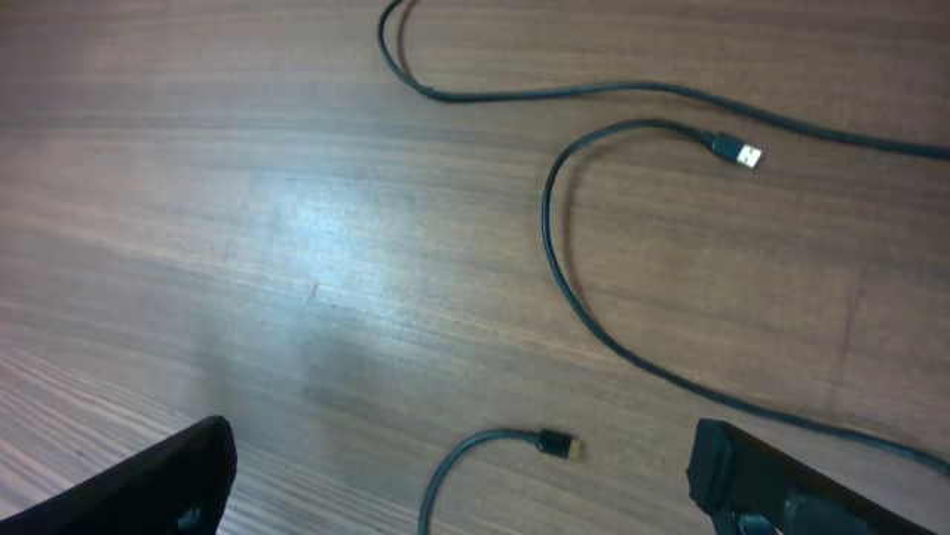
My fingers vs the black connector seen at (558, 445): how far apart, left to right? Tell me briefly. Taken left-right from the claw, the black connector seen at (558, 445) is located 58 millimetres right.
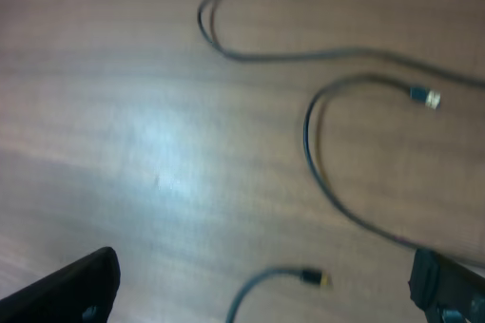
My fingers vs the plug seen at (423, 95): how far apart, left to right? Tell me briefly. Taken left-right from the claw, the plug seen at (423, 95) is located 174 millimetres right.
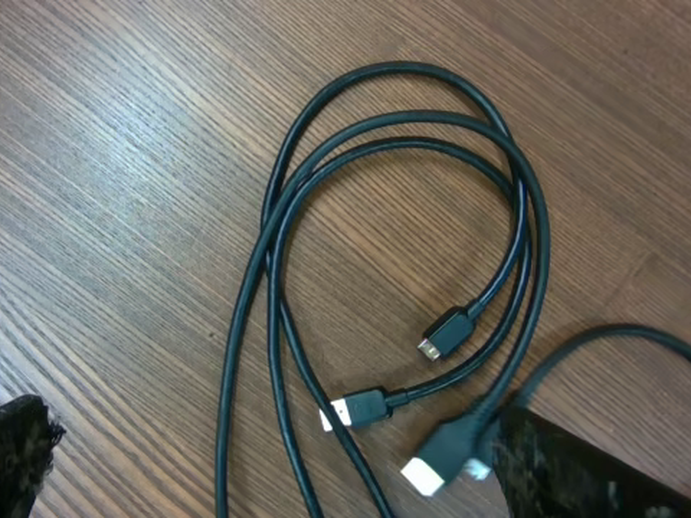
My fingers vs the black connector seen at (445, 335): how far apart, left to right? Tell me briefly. Taken left-right from the claw, the black connector seen at (445, 335) is located 77 millimetres right.
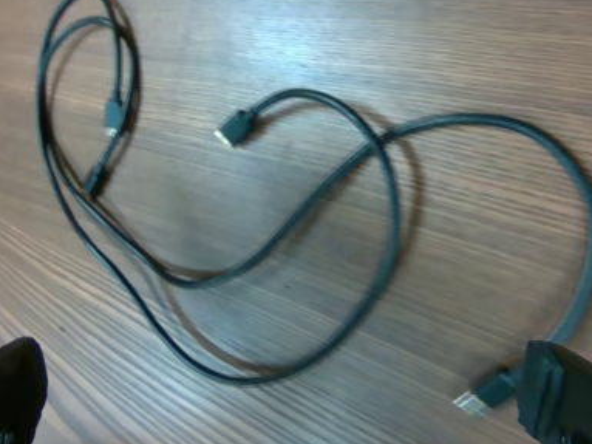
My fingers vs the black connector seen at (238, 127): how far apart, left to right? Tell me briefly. Taken left-right from the claw, the black connector seen at (238, 127) is located 33 millimetres left.
